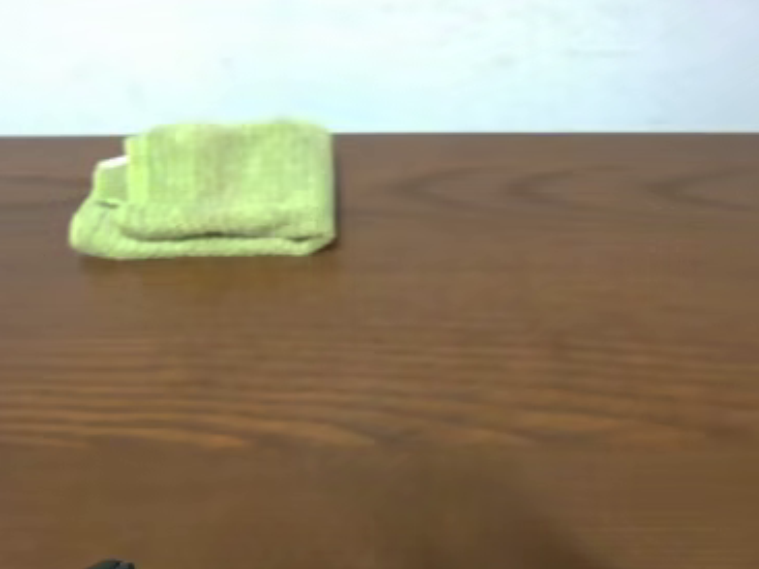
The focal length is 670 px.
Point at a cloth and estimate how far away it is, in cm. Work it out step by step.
Pixel: (218, 189)
Endpoints: (90, 194), (332, 186)
Apparent size = √((332 - 90)² + (194 - 186)²) = 242 px
Real size ≈ 16.1 cm
Distance from the camera = focal length × real size / apparent size = 670 × 16.1 / 242 = 44.6 cm
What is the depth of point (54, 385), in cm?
35.4
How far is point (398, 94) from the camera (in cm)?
60.3
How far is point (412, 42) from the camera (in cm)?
57.6
